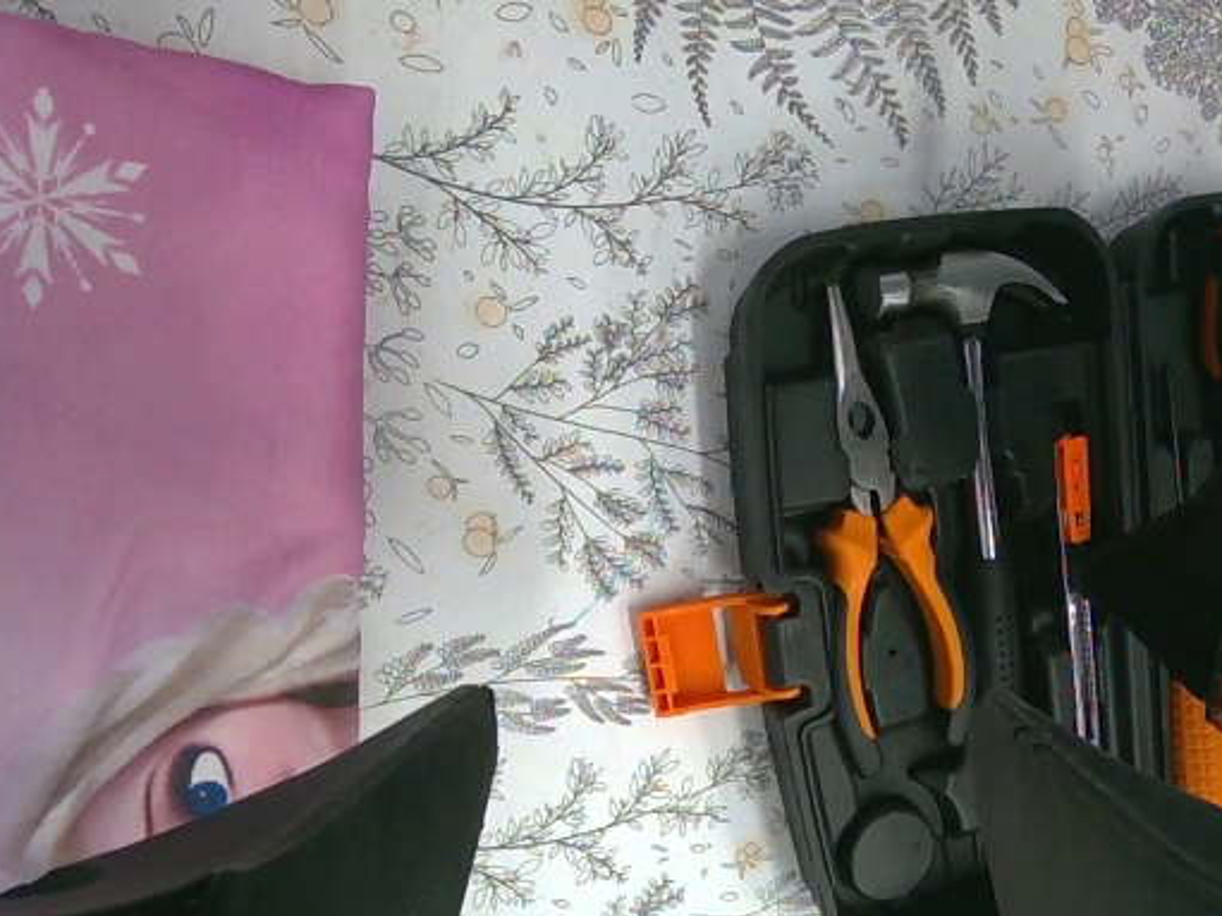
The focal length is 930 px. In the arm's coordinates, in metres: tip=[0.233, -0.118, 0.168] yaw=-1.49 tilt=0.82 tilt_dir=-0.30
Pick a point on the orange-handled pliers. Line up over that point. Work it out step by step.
Orange-handled pliers: pixel (921, 560)
Going straight down, the gripper lands at: (546, 583)
Gap right in the picture: about 0.121 m
Gap up in the picture: about 0.006 m
Picture right, in the arm's axes = (cos(yaw), sin(yaw)) = (cos(-1.49), sin(-1.49)) = (0.081, -0.997)
Picture up, in the arm's axes = (-sin(yaw), cos(yaw)) = (0.997, 0.081)
Move = gap right * picture right + gap up * picture up = 0.121 * (0.081, -0.997) + 0.006 * (0.997, 0.081) = (0.016, -0.120) m
Goal = tip + move = (0.233, -0.118) + (0.016, -0.120) = (0.249, -0.238) m
Length of the move = sqrt(0.016^2 + (-0.120)^2) = 0.121 m
Lined up to begin with (within 0.02 m)? 0.121 >= 0.02, so no
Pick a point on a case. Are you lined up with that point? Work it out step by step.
Case: pixel (902, 888)
Going straight down, the gripper lands at: (546, 583)
Gap right in the picture: about 0.123 m
Gap up in the picture: about -0.115 m
Picture right, in the arm's axes = (cos(yaw), sin(yaw)) = (cos(-1.49), sin(-1.49)) = (0.081, -0.997)
Picture up, in the arm's axes = (-sin(yaw), cos(yaw)) = (0.997, 0.081)
Move = gap right * picture right + gap up * picture up = 0.123 * (0.081, -0.997) + (-0.115) * (0.997, 0.081) = (-0.105, -0.132) m
Goal = tip + move = (0.233, -0.118) + (-0.105, -0.132) = (0.128, -0.250) m
Length of the move = sqrt((-0.105)^2 + (-0.132)^2) = 0.169 m
Lined up (within 0.02 m)? 0.169 >= 0.02, so no
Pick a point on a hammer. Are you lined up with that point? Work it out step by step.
Hammer: pixel (974, 288)
Going straight down, the gripper lands at: (546, 583)
Gap right in the picture: about 0.139 m
Gap up in the picture: about 0.097 m
Picture right, in the arm's axes = (cos(yaw), sin(yaw)) = (cos(-1.49), sin(-1.49)) = (0.081, -0.997)
Picture up, in the arm's axes = (-sin(yaw), cos(yaw)) = (0.997, 0.081)
Move = gap right * picture right + gap up * picture up = 0.139 * (0.081, -0.997) + 0.097 * (0.997, 0.081) = (0.108, -0.131) m
Goal = tip + move = (0.233, -0.118) + (0.108, -0.131) = (0.341, -0.249) m
Length of the move = sqrt(0.108^2 + (-0.131)^2) = 0.170 m
Lined up (within 0.02 m)? 0.170 >= 0.02, so no
